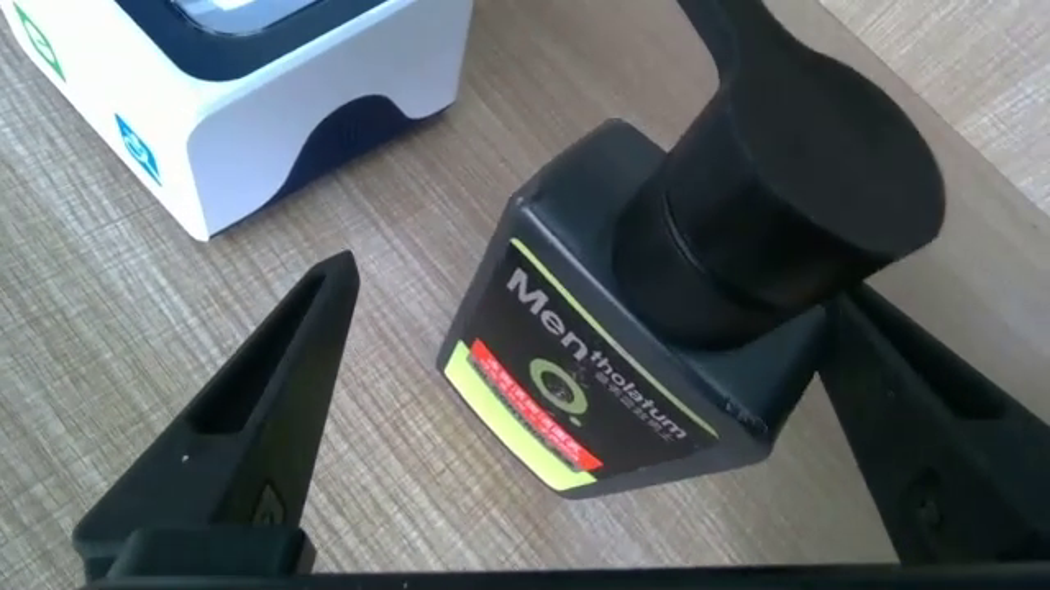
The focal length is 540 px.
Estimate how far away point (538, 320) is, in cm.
10.4
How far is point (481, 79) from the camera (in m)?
0.23
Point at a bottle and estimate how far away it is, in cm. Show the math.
Location: (629, 358)
Edge pixels: (551, 163), (816, 366)
Span in pixels = sqrt((816 - 551)^2 + (366 - 163)^2) = 334 px
True span ≈ 6.0 cm
Depth = focal length * true span / span in pixels = 540 * 6.0 / 334 = 9.7 cm
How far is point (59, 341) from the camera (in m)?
0.14
